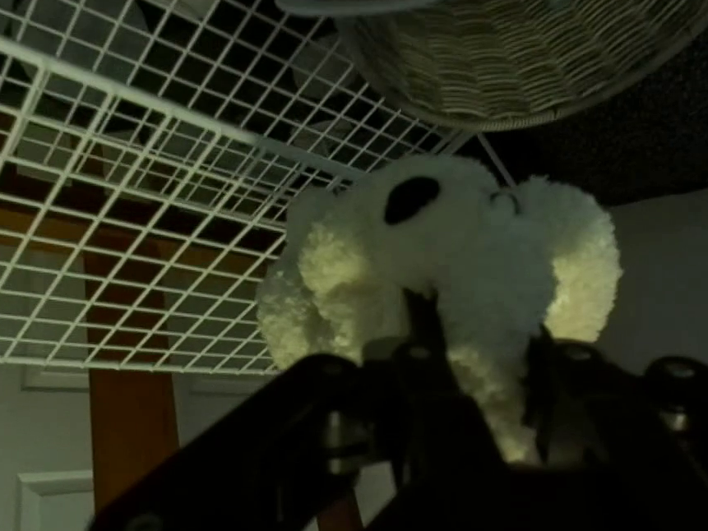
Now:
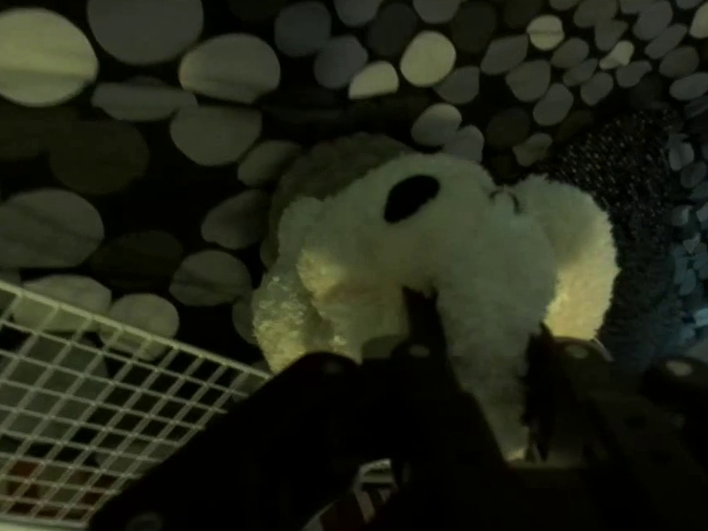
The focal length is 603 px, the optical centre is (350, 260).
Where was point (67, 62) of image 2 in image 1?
out of view
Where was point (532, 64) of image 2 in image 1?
out of view
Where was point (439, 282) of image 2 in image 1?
moved
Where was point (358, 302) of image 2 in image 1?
moved
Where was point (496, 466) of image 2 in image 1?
on the gripper
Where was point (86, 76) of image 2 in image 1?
out of view
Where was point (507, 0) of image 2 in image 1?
out of view
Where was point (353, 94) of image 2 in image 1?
out of view
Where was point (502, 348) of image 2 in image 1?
on the gripper
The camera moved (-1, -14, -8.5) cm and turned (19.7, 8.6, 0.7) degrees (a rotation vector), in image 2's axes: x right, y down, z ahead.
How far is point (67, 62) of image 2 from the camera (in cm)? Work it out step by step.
Same point in image 1: out of view, so can't triangulate
Estimated depth ~ 48.4 cm
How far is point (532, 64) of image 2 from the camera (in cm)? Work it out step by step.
Same point in image 1: out of view, so can't triangulate
Estimated depth ~ 64.0 cm
